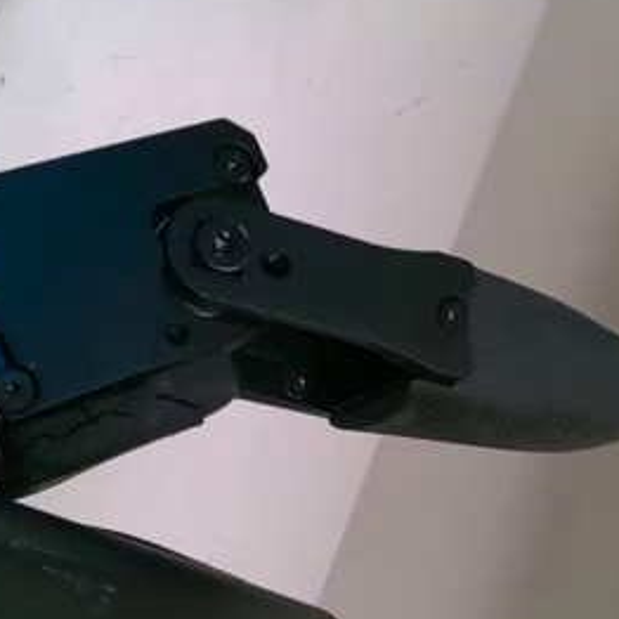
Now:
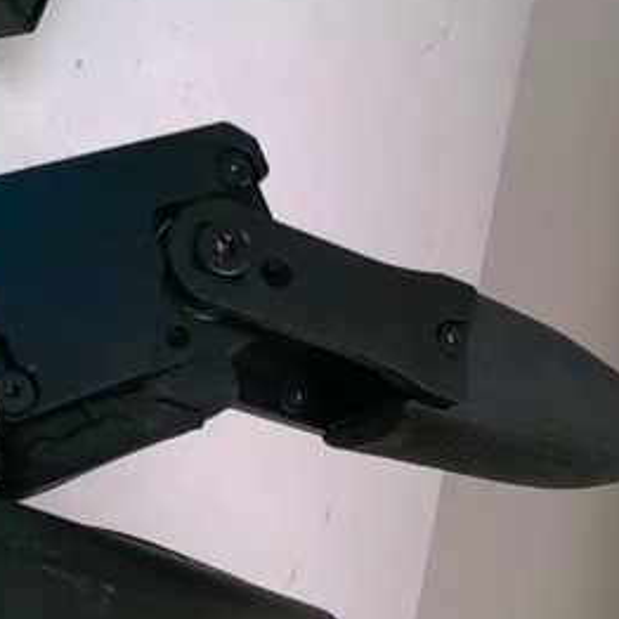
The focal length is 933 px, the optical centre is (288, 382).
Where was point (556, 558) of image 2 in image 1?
out of view
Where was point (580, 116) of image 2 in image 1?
[544, 204]
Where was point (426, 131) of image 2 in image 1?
[384, 194]
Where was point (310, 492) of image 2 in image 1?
[197, 539]
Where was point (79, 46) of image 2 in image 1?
[8, 62]
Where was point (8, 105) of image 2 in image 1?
out of view
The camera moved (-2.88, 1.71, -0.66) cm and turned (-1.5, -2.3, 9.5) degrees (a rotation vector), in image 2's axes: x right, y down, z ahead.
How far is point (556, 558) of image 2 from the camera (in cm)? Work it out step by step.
Same point in image 1: out of view, so can't triangulate
Depth by eye ≈ 66.3 cm
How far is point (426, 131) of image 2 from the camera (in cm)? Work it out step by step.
Same point in image 1: (384, 194)
Lens distortion: small
Corrected for the turn = (384, 194) rotated by (1.5, 2.3, -9.5) degrees = (388, 151)
Disparity in x = 388 - 426 = -38 px
Pixels from centre = 388 - 288 = 100 px
Depth = (focal length · move right - pixels from centre · move ahead) / disparity = (933 · (-2.88) - 100 · (-0.66)) / (-38) = (-2687.04 - (-66)) / (-38) = -2621.04 / (-38) = 69.0 cm
